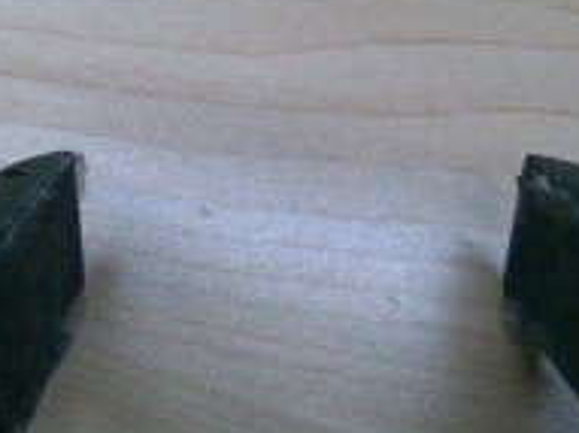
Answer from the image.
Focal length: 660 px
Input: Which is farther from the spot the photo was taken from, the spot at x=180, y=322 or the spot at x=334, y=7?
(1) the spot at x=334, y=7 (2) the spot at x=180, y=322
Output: (1) the spot at x=334, y=7
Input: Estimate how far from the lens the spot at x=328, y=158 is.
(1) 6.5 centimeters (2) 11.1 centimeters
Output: (2) 11.1 centimeters
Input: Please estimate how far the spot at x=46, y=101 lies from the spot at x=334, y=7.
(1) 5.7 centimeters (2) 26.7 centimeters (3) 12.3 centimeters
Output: (1) 5.7 centimeters
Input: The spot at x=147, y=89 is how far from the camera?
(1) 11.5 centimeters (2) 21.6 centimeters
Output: (1) 11.5 centimeters
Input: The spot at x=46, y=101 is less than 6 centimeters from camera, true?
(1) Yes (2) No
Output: (2) No
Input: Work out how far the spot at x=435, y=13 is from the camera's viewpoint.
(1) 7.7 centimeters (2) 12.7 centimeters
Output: (2) 12.7 centimeters
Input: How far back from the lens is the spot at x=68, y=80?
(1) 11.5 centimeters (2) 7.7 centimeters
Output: (1) 11.5 centimeters
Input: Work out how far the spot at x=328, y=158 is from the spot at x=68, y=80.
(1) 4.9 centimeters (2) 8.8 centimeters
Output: (1) 4.9 centimeters
